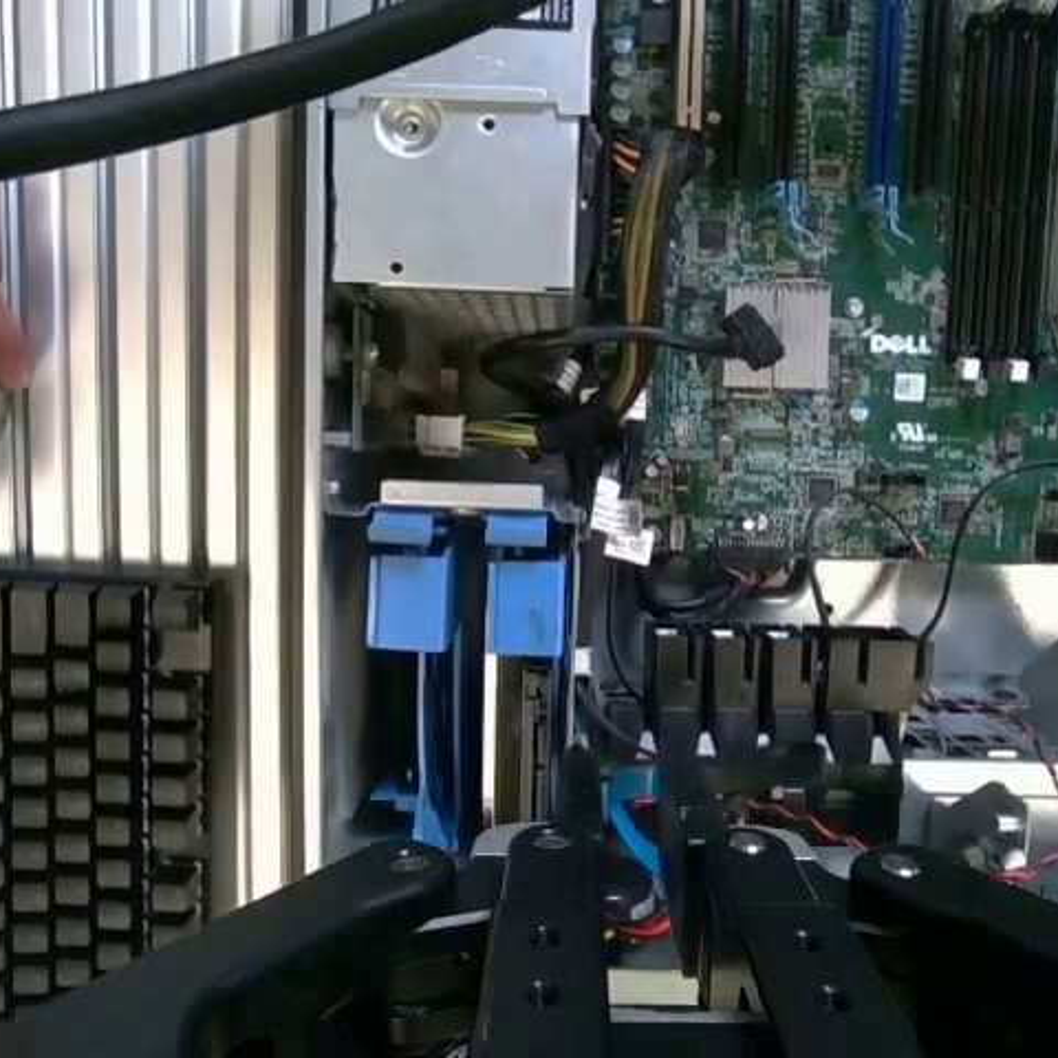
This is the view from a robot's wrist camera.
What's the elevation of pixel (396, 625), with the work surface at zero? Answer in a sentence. Its height is 15.7 cm.
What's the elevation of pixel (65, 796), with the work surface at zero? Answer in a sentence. It's 3.5 cm up.
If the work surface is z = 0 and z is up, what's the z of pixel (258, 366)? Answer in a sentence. Its height is 0.0 cm.
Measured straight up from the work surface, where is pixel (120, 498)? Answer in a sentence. It's 0.0 cm up.
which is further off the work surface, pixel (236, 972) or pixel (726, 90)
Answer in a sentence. Pixel (236, 972) is higher.
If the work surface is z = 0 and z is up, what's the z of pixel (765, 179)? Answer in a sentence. It's 1.7 cm up.
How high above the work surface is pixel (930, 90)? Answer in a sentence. It's 2.0 cm up.
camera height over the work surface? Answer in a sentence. It's 39.3 cm up.
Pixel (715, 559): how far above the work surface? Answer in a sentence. Its height is 1.9 cm.
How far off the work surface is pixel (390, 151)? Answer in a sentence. It's 16.7 cm up.
